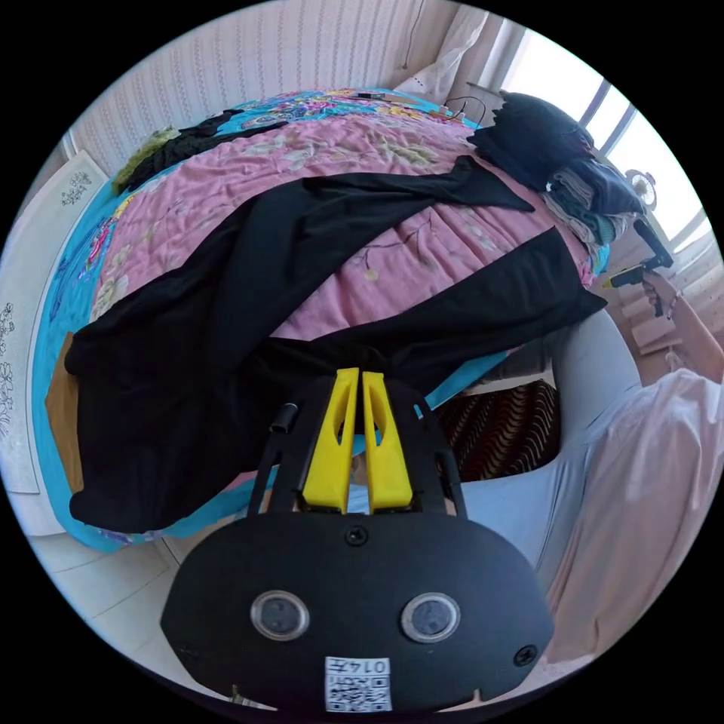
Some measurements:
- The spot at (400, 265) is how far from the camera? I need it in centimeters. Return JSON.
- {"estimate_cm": 26.7}
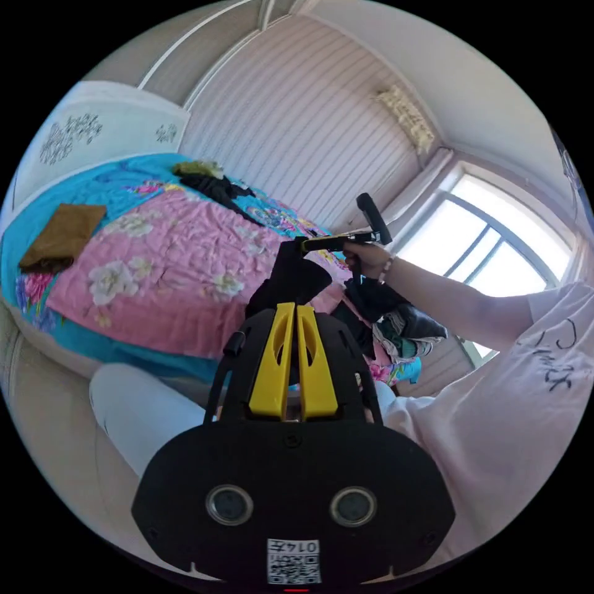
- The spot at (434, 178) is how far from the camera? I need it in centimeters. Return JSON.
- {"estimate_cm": 171.0}
